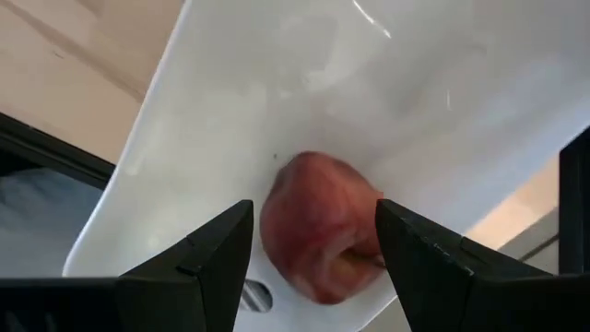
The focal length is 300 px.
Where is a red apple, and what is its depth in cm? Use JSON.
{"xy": [318, 233], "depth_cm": 13.4}
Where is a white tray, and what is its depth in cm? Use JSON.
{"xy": [429, 88], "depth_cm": 17.6}
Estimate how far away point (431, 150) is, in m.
0.17
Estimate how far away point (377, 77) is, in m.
0.17
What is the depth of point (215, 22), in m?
0.14
